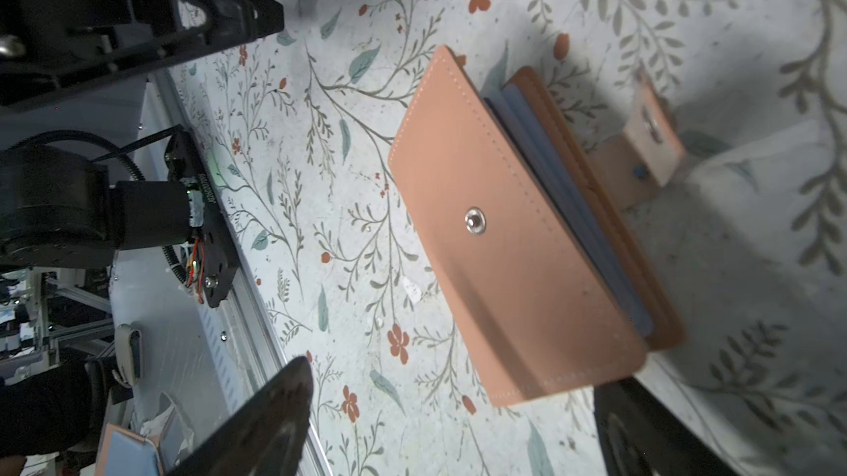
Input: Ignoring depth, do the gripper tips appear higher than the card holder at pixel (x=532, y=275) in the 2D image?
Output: no
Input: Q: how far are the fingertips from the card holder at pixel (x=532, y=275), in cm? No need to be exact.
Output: 3cm
